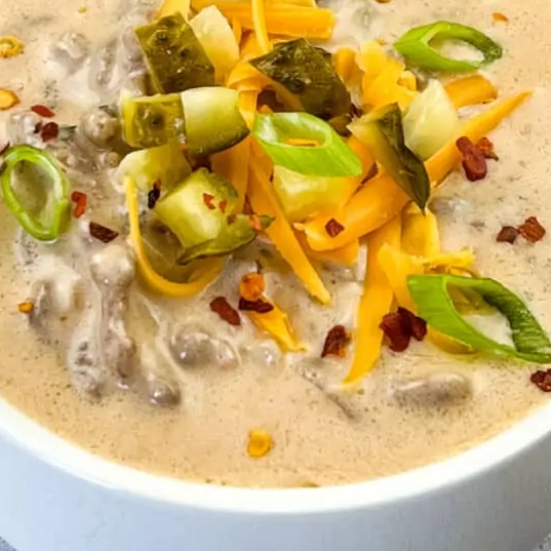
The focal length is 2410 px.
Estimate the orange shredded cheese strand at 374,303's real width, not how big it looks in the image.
Around 0.004 m
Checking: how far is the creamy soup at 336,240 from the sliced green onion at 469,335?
Around 0.025 m
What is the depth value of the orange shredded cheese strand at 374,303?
Around 0.358 m
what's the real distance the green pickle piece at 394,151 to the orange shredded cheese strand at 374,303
Around 0.024 m
